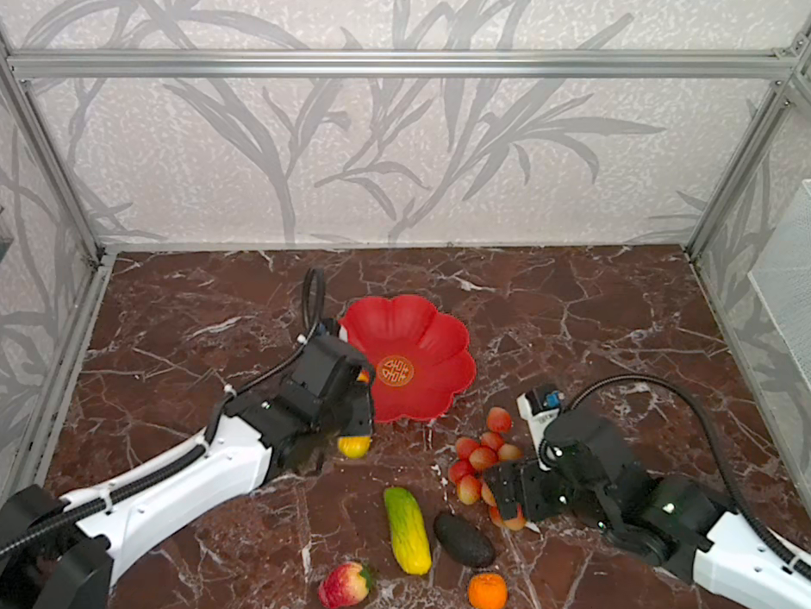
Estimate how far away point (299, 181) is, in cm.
116.7
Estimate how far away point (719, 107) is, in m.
1.055
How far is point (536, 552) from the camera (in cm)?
87.3
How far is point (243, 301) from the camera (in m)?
1.163
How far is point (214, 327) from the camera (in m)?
1.125
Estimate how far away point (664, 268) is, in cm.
121.4
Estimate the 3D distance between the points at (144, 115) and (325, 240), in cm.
40.3
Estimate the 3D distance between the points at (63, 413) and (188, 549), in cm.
32.8
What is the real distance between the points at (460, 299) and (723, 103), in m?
0.539
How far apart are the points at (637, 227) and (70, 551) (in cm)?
116.1
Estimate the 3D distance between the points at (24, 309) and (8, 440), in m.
0.213
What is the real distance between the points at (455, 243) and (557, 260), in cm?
19.9
